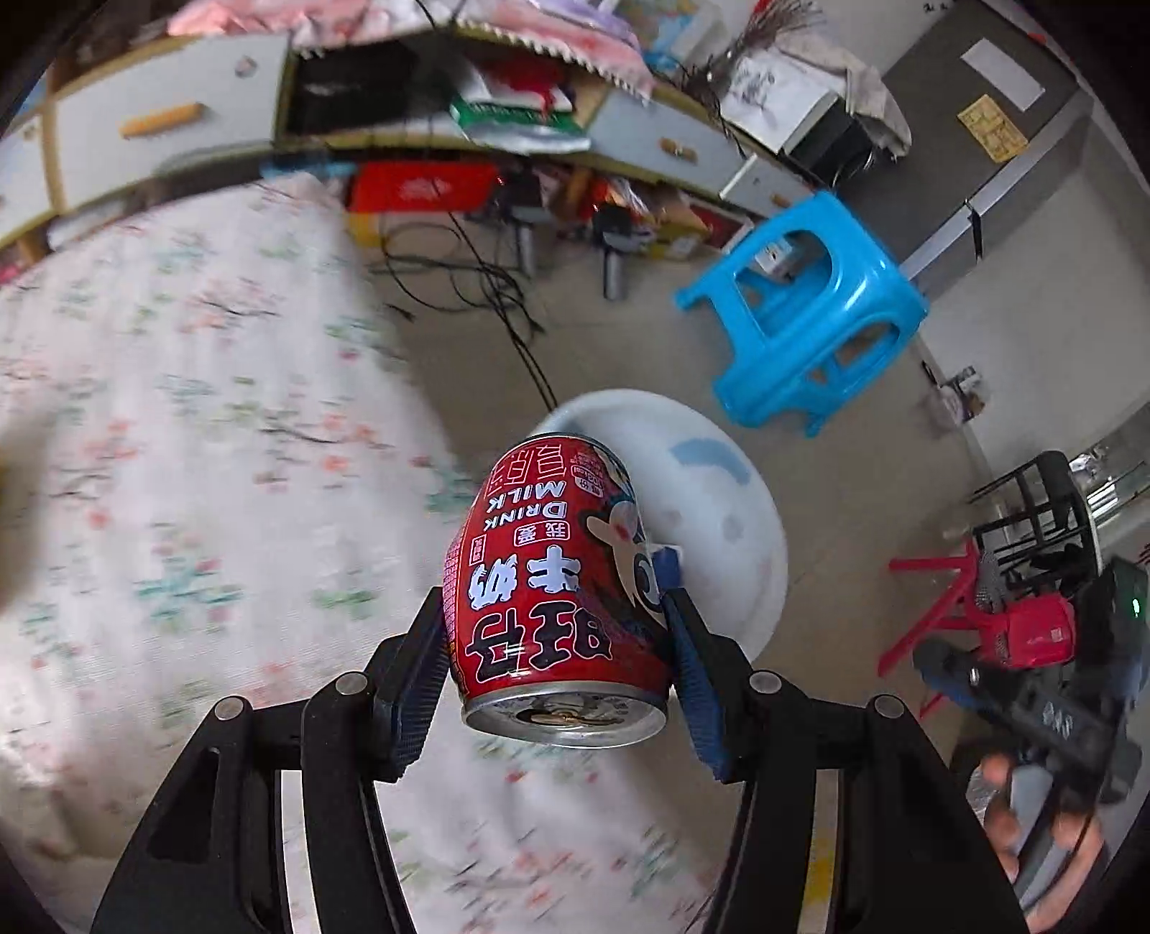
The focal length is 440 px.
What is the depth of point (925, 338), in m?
2.422
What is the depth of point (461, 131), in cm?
54.7
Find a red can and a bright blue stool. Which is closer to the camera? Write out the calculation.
Red can: at (558, 597), depth ≈ 9.0 cm
Bright blue stool: at (806, 317), depth ≈ 70.0 cm
Compare the depths: 9.0 < 70.0
Closer to the camera: red can
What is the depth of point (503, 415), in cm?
62.9
